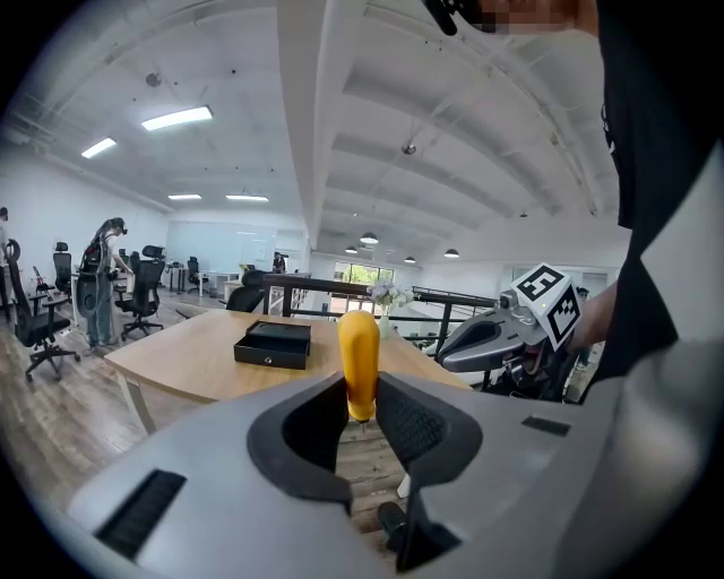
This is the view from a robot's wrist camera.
> Give the pixel coordinates of the screwdriver. Answer None if you can't see it.
(358, 360)
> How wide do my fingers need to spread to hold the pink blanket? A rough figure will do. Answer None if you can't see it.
None
